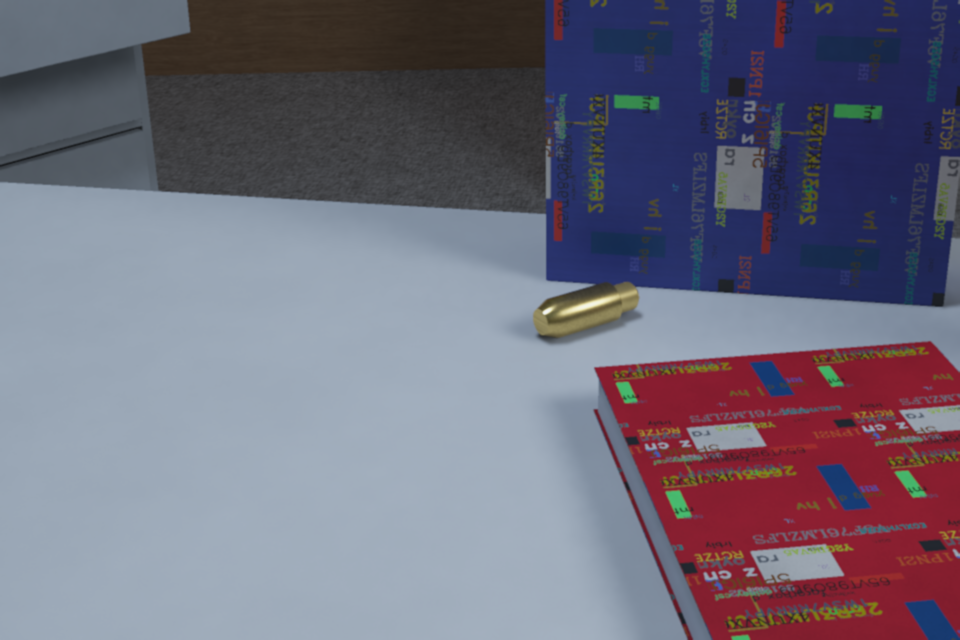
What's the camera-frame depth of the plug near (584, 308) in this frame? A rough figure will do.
About 699 mm.

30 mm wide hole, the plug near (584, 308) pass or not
yes

